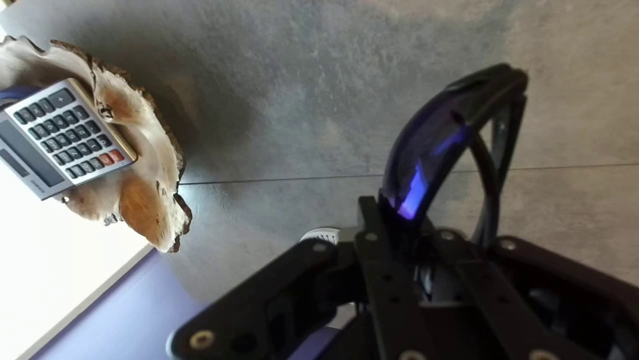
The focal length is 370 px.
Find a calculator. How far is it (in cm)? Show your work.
Pixel: (63, 148)
Opposite edges: (41, 89), (79, 183)
Size in the image = sqrt((79 - 41)^2 + (183 - 89)^2) = 101 px
True size ≈ 11.3 cm
Distance from the camera = focal length * true size / size in the image = 370 * 11.3 / 101 = 41.4 cm
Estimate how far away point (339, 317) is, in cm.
45.2
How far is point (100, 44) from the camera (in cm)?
35.1
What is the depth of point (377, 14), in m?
0.230
